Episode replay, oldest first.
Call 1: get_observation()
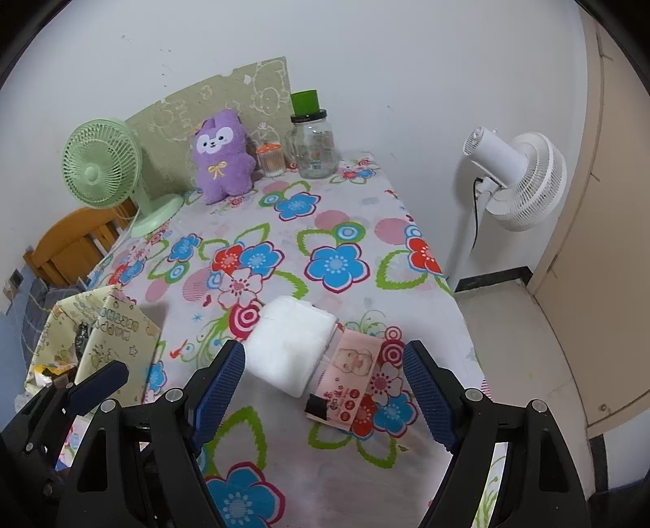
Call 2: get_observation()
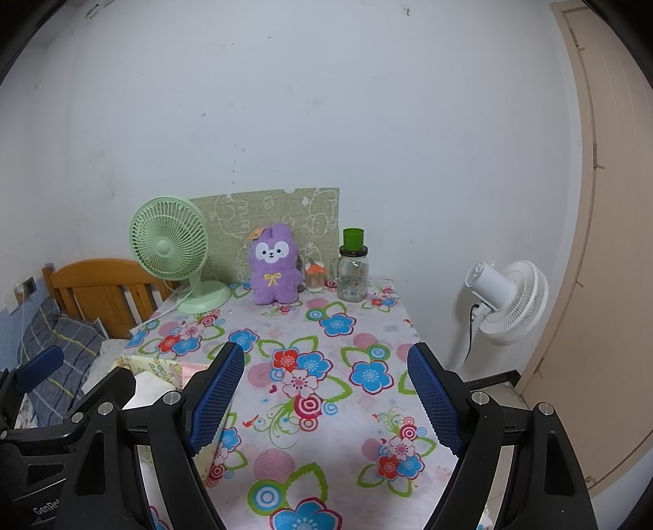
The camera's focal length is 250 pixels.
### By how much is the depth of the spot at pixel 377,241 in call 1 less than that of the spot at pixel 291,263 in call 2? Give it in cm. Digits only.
33.9

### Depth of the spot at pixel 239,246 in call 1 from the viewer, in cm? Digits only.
37.8

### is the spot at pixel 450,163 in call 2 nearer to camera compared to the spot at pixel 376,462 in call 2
Nope.

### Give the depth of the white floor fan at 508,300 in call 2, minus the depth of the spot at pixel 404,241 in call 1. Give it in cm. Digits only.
28.9

